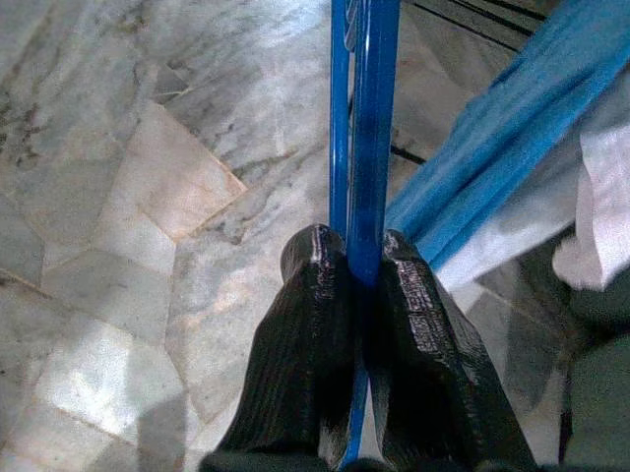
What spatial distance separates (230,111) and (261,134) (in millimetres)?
97

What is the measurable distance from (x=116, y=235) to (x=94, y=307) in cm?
14.8

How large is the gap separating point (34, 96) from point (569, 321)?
1.34 m

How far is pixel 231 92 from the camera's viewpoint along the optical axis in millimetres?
1017

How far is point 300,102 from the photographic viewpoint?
1053 mm

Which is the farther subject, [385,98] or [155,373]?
[155,373]

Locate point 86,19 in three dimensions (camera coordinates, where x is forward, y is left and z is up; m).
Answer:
(1.008, 0.579, 0.539)

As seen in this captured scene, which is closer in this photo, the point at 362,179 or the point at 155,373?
the point at 362,179

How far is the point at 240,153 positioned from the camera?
94.7cm

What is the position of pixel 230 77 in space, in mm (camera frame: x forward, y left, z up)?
(1039, 220, 404)

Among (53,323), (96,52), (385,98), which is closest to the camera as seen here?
(385,98)

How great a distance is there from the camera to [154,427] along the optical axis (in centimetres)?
68.7

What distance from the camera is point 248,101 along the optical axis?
1017 millimetres

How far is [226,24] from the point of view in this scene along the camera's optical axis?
1118 millimetres

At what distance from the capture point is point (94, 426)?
66.8 centimetres

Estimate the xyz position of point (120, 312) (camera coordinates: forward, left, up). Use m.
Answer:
(0.750, 0.366, -0.150)

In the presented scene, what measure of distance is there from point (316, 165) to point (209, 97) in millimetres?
318

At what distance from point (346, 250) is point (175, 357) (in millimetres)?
748

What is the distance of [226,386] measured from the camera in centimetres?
73.9

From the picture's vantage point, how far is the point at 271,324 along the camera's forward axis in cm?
6.4

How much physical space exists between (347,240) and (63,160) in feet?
3.12

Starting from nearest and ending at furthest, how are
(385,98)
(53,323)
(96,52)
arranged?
(385,98), (53,323), (96,52)
